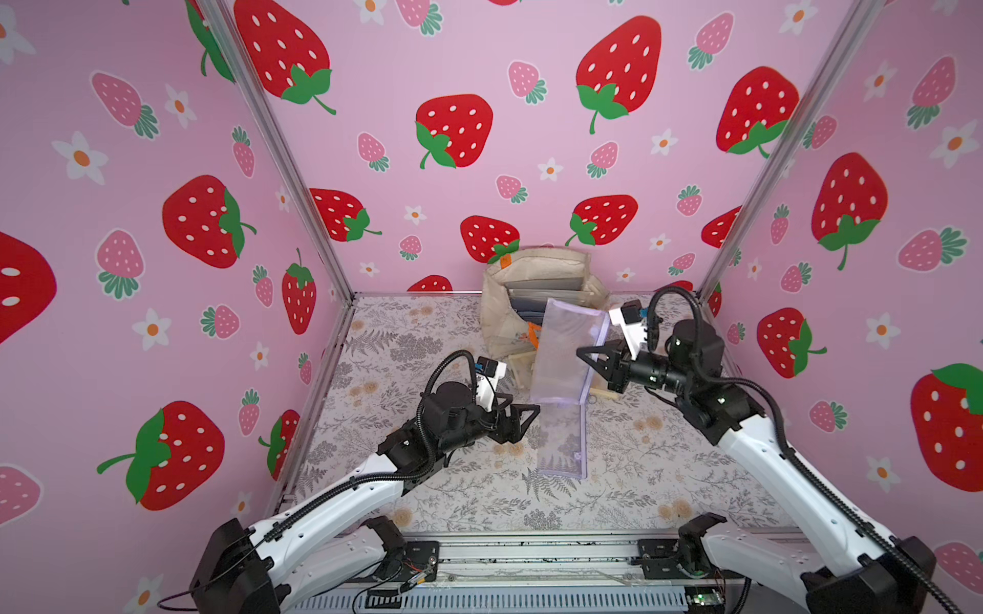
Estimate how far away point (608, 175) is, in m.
0.969
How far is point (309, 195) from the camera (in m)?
0.989
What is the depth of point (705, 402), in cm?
53.2
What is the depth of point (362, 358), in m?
1.080
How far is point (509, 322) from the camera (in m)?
0.946
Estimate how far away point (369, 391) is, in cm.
101.2
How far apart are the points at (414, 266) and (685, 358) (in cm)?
87.5
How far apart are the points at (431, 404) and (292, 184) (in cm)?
74.1
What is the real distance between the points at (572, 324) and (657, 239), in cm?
64.2
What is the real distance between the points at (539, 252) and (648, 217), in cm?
33.4
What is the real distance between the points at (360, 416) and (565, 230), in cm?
76.4
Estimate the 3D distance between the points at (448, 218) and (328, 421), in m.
0.633
